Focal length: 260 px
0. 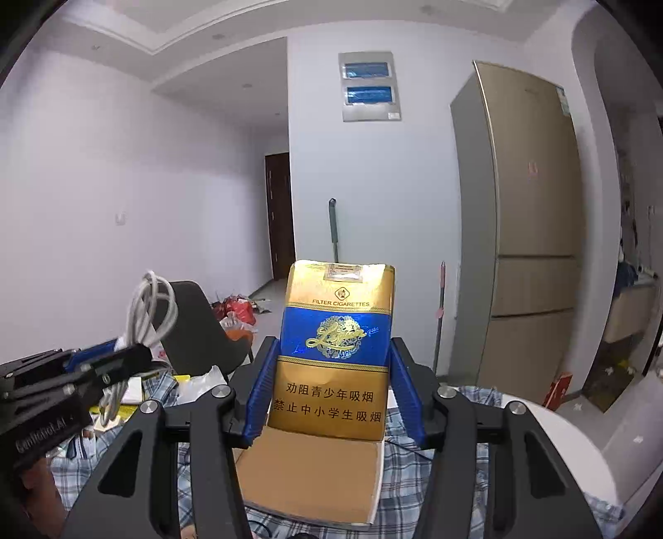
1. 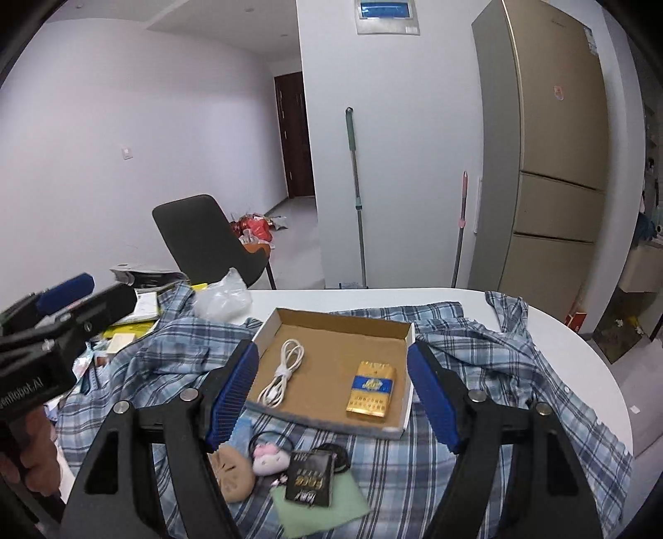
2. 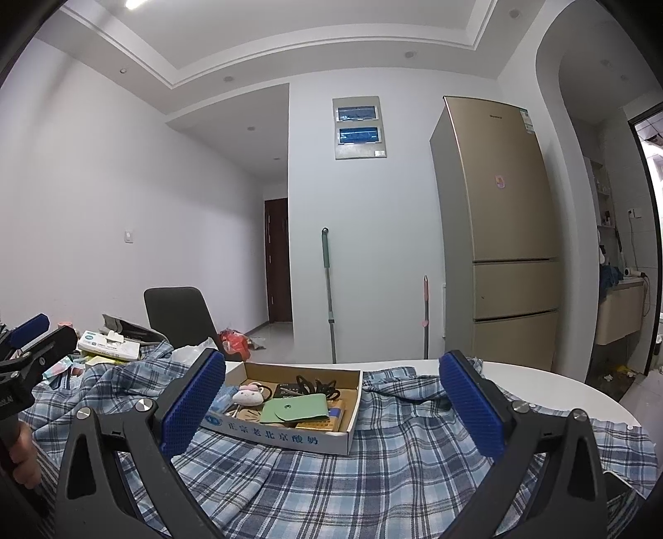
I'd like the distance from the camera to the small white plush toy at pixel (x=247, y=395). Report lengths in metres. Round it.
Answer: About 0.34m
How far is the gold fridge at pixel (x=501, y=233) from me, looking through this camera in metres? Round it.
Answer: About 0.91m
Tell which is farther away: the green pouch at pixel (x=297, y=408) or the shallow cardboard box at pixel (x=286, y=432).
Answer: The green pouch
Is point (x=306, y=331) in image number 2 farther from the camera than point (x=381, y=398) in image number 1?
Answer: Yes
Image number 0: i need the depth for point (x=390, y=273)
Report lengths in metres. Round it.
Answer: About 0.12m
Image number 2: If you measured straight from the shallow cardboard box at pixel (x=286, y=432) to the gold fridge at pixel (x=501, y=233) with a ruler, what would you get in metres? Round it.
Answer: About 1.08m
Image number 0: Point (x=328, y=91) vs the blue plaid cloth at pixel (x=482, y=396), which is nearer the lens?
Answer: The blue plaid cloth at pixel (x=482, y=396)
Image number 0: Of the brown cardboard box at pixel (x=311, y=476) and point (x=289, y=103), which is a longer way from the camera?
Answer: Point (x=289, y=103)
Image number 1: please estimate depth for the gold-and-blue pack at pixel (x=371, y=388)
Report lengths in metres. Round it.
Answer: About 0.31m
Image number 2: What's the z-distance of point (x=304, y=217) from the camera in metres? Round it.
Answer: About 1.54m
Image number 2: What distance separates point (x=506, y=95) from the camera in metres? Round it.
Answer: About 1.24m
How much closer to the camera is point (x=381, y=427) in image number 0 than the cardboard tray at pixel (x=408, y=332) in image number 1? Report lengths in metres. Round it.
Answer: 0.30m
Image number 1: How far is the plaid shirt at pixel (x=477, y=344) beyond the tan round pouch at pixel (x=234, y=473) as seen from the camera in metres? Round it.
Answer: About 0.13m
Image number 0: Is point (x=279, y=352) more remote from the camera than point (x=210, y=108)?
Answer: No
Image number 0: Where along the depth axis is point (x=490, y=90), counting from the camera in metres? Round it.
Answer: About 0.64m
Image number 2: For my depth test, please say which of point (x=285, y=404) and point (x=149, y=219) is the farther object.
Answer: Point (x=149, y=219)
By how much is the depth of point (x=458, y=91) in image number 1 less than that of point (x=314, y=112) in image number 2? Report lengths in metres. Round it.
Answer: 0.58m
